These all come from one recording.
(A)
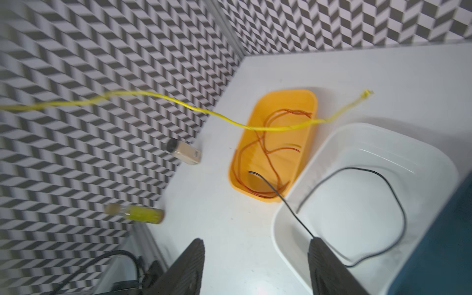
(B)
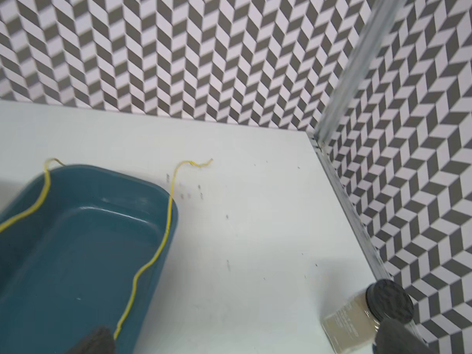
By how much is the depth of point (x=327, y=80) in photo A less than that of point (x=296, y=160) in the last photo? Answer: 13.4 cm
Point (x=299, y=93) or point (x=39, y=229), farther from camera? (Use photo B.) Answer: point (x=299, y=93)
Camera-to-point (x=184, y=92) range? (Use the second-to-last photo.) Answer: about 61.7 cm
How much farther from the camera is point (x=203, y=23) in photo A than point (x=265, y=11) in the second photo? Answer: 12.7 cm
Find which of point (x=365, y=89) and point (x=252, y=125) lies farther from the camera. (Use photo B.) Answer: point (x=252, y=125)
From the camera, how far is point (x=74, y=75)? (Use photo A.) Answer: about 41.9 cm
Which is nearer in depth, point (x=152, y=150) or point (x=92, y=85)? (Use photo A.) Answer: point (x=92, y=85)
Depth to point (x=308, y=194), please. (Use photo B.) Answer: about 50.5 cm
